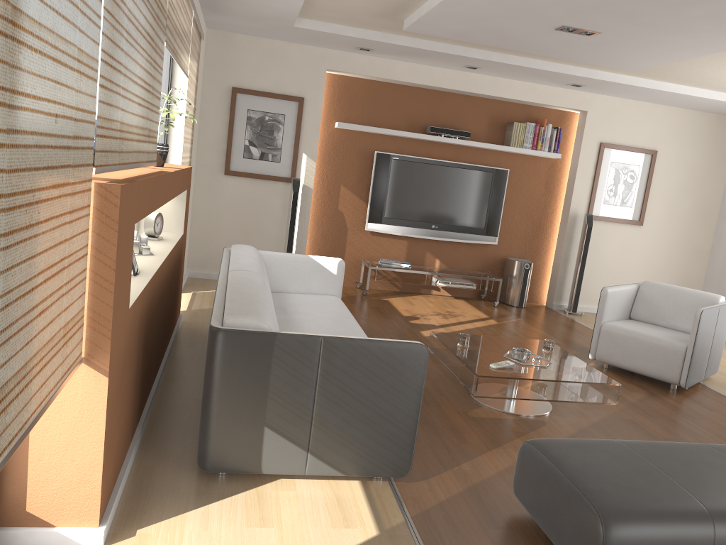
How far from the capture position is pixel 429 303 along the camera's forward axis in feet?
22.5

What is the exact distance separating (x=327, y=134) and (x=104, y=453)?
17.3 ft

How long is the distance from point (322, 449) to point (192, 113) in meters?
3.59

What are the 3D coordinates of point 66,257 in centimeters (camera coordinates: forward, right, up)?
(168, -79, 4)

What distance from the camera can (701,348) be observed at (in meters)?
4.71

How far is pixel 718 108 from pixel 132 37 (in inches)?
268

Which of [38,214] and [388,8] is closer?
[38,214]

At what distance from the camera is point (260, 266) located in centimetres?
385

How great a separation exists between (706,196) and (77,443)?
7.69m

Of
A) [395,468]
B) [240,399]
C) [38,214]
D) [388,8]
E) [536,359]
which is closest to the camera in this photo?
[38,214]

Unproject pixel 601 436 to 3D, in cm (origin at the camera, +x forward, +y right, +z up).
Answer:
(364, 138, -95)

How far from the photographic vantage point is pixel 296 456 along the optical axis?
2618 mm

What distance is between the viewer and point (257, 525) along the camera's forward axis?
2.33 meters

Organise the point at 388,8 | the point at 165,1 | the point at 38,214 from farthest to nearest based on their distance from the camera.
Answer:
1. the point at 388,8
2. the point at 165,1
3. the point at 38,214

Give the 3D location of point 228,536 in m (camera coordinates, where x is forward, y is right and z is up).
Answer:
(2.24, -0.48, -0.94)

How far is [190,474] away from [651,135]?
6.69m

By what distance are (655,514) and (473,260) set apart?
5427 mm

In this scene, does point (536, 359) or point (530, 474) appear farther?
point (536, 359)

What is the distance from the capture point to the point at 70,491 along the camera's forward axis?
2.06 meters

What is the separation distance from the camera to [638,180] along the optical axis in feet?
24.2

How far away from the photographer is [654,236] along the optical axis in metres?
7.58

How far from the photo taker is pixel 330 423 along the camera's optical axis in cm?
262

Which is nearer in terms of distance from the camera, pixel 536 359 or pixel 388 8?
pixel 536 359
